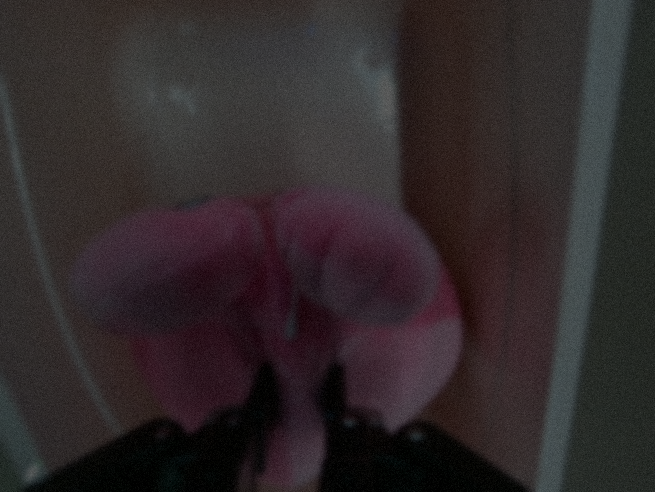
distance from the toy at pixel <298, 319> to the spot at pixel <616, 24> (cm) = 26.2
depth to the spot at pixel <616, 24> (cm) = 23.9
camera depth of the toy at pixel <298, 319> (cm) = 15.7
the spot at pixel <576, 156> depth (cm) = 22.8
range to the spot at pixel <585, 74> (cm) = 22.1
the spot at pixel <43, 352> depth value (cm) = 25.1
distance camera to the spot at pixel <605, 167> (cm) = 25.9
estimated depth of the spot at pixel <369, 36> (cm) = 23.9
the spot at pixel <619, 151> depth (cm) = 26.7
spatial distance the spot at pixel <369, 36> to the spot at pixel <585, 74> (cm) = 12.5
